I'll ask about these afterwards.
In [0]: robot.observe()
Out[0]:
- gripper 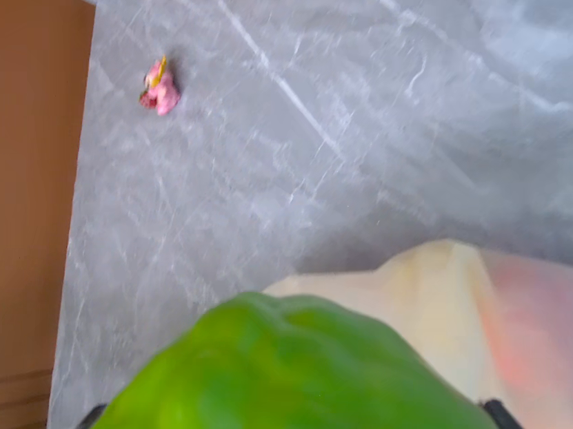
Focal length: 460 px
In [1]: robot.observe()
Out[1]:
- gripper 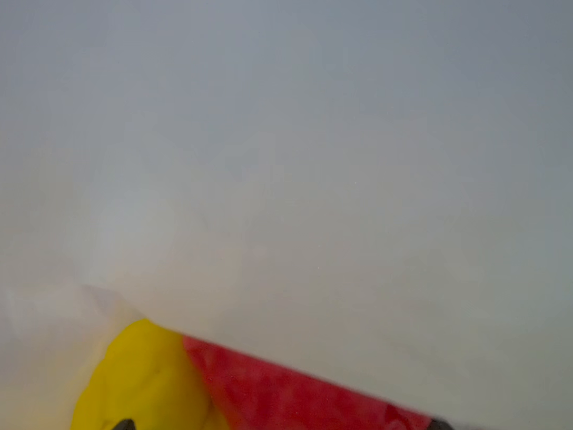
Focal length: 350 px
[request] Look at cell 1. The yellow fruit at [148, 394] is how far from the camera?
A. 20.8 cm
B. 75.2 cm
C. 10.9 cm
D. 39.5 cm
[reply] C
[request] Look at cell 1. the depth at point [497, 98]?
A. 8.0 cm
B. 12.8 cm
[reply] B
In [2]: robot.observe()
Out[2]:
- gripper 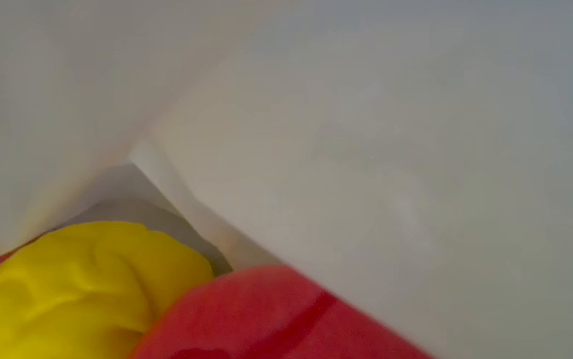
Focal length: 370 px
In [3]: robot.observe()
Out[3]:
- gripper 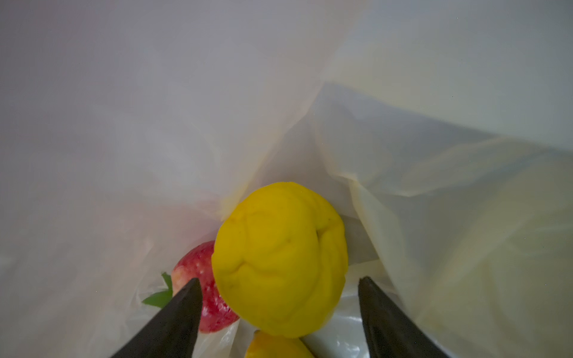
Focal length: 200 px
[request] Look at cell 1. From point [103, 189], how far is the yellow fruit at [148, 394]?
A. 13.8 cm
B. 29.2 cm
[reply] A
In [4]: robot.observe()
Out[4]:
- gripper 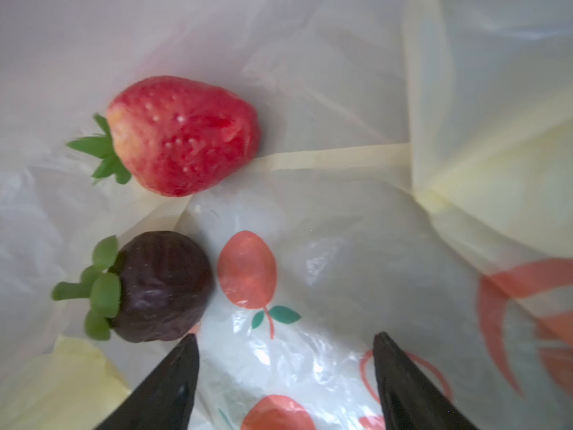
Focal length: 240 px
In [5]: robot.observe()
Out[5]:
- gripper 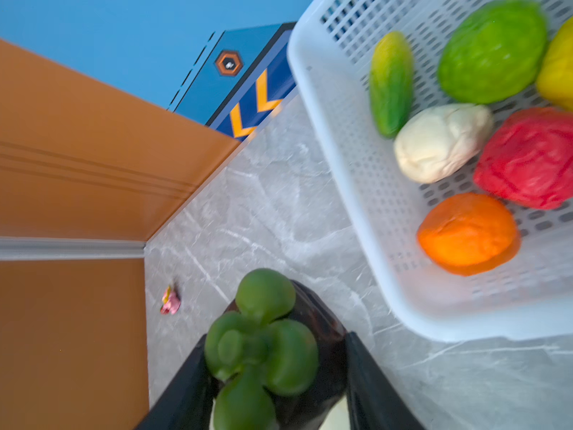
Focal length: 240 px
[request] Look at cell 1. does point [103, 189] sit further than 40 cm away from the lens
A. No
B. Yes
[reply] A
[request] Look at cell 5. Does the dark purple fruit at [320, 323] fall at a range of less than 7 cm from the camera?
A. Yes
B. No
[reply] B
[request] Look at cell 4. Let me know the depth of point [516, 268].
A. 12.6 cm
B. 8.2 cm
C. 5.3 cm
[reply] B
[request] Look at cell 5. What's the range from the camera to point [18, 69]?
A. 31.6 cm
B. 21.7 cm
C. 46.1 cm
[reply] A
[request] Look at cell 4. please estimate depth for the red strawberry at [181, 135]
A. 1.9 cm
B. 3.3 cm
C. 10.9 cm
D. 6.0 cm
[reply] C
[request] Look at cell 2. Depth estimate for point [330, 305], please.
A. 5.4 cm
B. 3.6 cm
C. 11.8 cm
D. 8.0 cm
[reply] D
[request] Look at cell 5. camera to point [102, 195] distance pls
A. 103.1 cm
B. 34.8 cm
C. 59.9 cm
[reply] C
